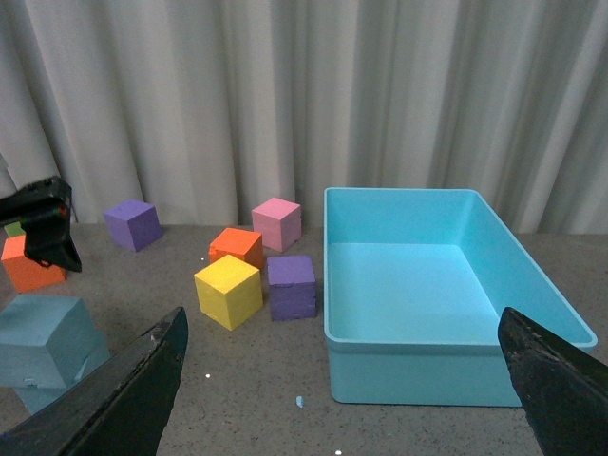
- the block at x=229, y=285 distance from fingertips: 36.8 cm
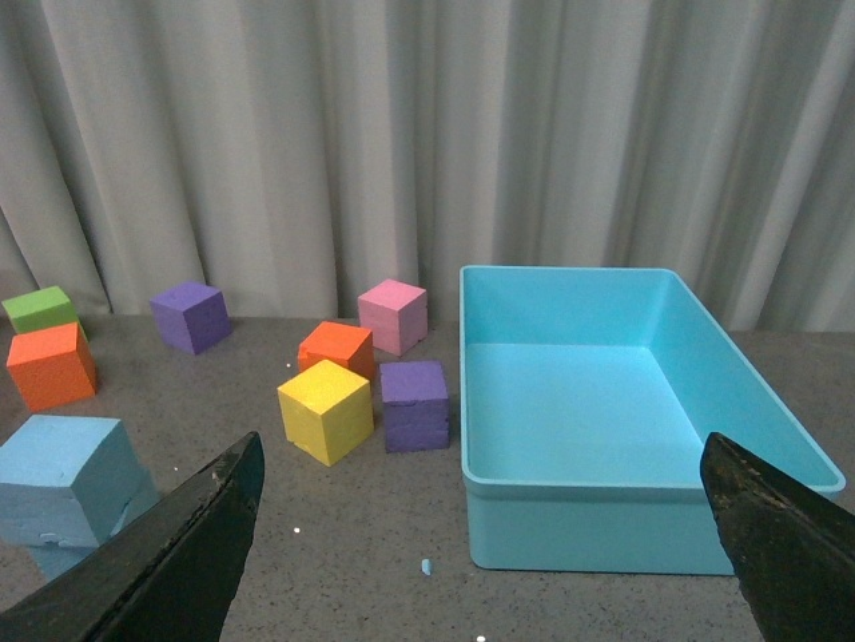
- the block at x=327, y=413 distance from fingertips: 36.3 cm
